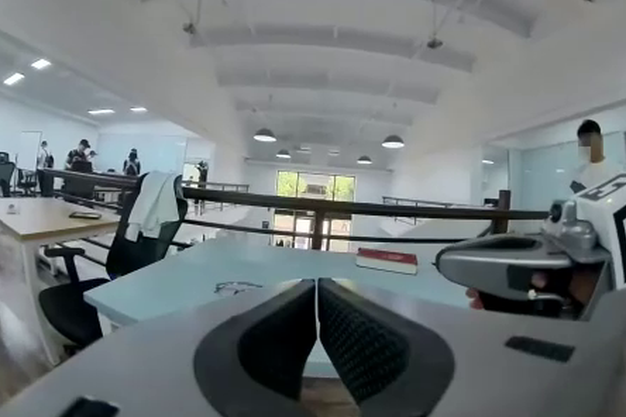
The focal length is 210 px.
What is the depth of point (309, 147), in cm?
623.5
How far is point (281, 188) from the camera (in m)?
5.92
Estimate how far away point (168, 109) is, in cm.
357.5
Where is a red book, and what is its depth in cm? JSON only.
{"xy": [398, 262], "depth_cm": 89.1}
